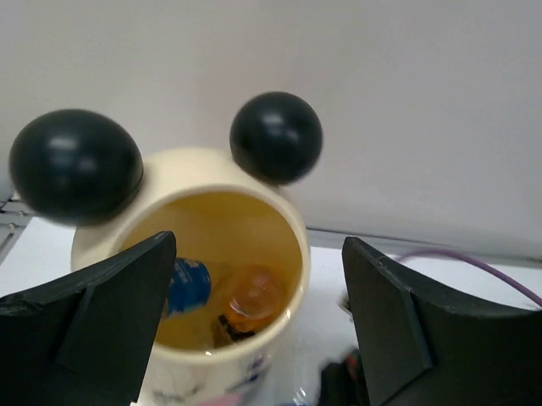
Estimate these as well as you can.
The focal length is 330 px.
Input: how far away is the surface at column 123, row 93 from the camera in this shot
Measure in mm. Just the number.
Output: 487
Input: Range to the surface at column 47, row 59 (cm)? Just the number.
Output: 45.4
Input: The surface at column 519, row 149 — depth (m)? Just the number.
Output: 0.535
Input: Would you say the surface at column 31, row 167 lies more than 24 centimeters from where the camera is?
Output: Nope.
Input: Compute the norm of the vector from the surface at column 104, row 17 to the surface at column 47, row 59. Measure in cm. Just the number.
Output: 11.4
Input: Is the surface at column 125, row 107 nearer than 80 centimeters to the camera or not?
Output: Yep.
